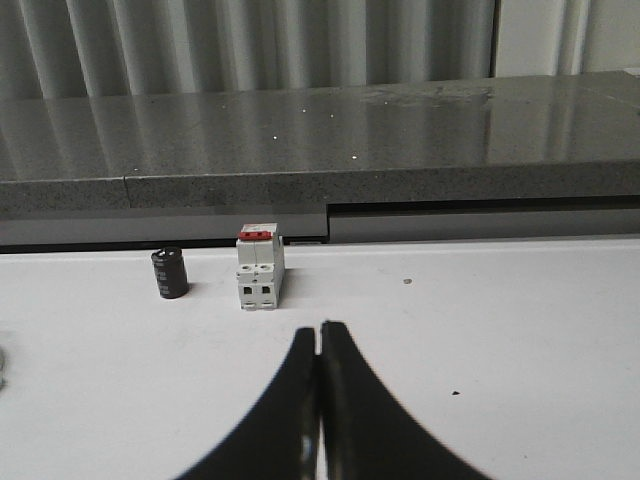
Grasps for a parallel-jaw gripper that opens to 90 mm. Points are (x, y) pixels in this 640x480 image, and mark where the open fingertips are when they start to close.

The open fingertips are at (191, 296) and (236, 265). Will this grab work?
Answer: No

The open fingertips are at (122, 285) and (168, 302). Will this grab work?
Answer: No

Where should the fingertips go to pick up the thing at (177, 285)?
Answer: [[144, 294], [196, 264]]

